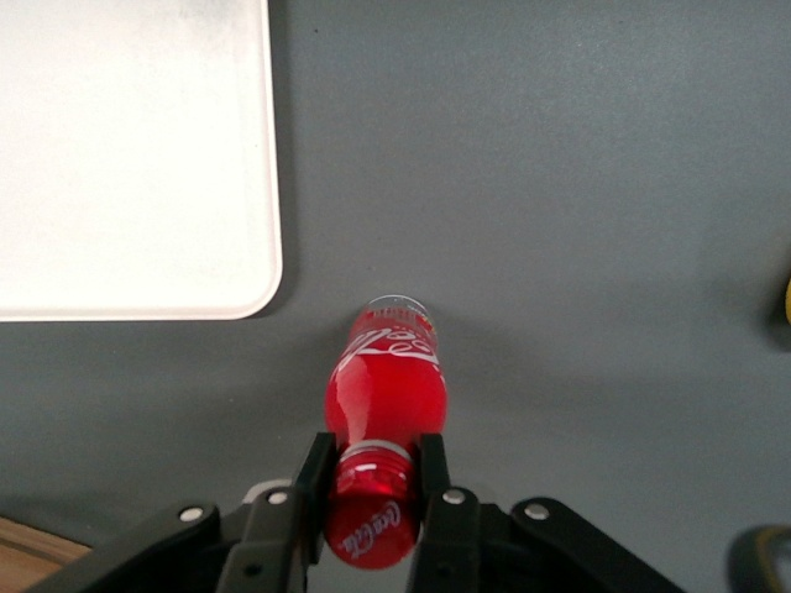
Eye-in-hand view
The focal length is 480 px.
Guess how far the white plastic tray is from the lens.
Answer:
About 278 mm from the camera.
